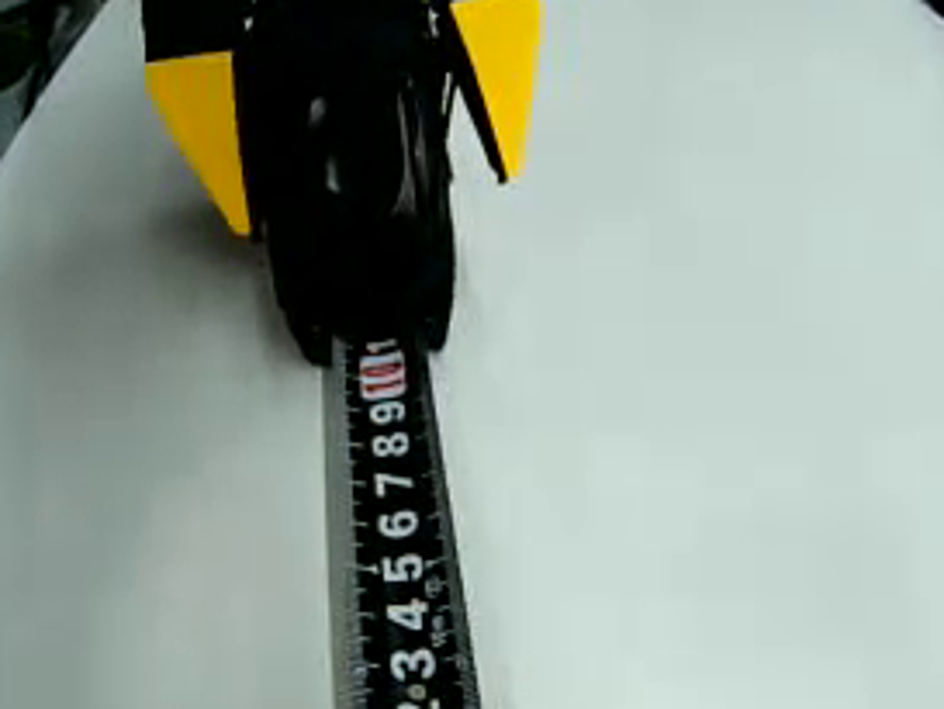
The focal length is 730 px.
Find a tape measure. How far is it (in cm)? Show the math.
Pixel: (402, 627)
Endpoints: (345, 597), (458, 580)
Apparent span = √((458 - 345)² + (597 - 580)²) = 114 px
Actual span ≈ 2.2 cm
Distance from the camera = focal length · actual span / apparent span = 730 · 2.2 / 114 = 14.1 cm
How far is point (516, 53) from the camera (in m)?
0.154
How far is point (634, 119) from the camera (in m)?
0.262
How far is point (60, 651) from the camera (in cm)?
14.8
